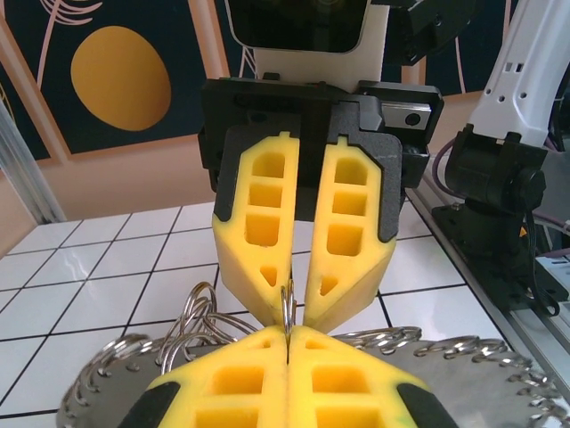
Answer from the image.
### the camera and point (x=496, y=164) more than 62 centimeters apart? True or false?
False

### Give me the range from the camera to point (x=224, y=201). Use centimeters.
11.4 centimeters

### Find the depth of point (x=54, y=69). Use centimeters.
62.7 centimeters

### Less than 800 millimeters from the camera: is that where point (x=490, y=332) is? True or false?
True

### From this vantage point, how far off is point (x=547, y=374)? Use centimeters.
29.5 centimeters

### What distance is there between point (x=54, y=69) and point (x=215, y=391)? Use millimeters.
747 millimeters

